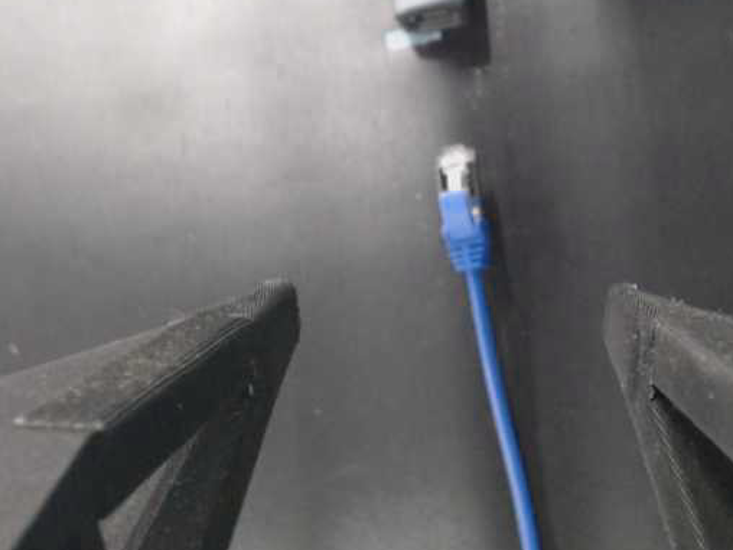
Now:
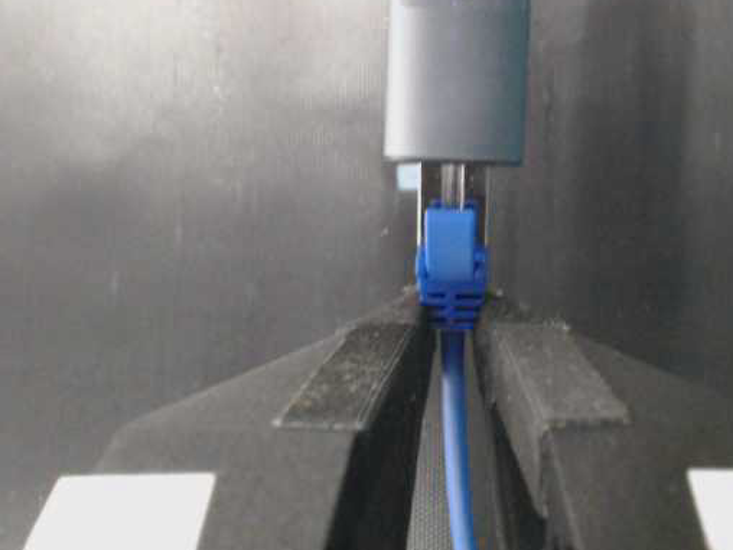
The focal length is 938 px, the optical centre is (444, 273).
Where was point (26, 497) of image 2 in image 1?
[104, 286]
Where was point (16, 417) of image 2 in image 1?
[91, 226]
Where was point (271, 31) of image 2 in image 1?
out of view
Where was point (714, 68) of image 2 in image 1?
out of view
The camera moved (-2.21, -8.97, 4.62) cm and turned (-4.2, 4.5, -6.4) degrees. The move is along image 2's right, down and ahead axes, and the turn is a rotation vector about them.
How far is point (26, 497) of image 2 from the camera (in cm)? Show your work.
In image 1: (104, 286)
Lens distortion: small
With the camera's turn undone = (104, 286) rotated by (4.2, -4.5, 6.4) degrees = (21, 173)
Parallax in y = 173 - 497 = -324 px
Pixels from centre = 173 - 273 = -100 px
Depth = (focal length * move down - pixels from centre * move ahead) / parallax = (938 * (-8.97) - (-100) * 4.62) / (-324) = (-8413.86 - (-462)) / (-324) = -7951.86 / (-324) = 24.5 cm
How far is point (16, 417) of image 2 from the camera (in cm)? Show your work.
In image 1: (91, 226)
Lens distortion: small
With the camera's turn undone = (91, 226) rotated by (4.2, -4.5, 6.4) degrees = (13, 109)
Parallax in y = 109 - 417 = -308 px
Pixels from centre = 109 - 273 = -164 px
Depth = (focal length * move down - pixels from centre * move ahead) / parallax = (938 * (-8.97) - (-164) * 4.62) / (-308) = (-8413.86 - (-757.68)) / (-308) = -7656.18 / (-308) = 24.9 cm
